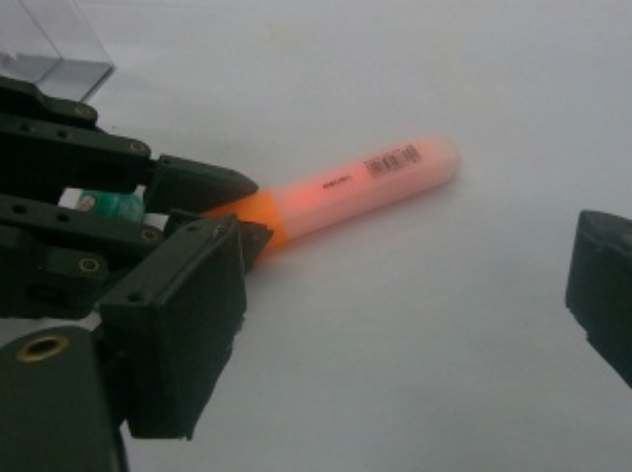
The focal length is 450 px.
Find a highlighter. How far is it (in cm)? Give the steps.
Location: (371, 179)
Edge pixels: (263, 223), (454, 149)
Size in pixels = √((454 - 263)² + (223 - 149)²) = 205 px
True size ≈ 8.7 cm
Depth = focal length × true size / size in pixels = 450 × 8.7 / 205 = 19.1 cm
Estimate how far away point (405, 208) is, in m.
0.198
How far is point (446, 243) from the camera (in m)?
0.186
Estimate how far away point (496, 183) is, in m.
0.201
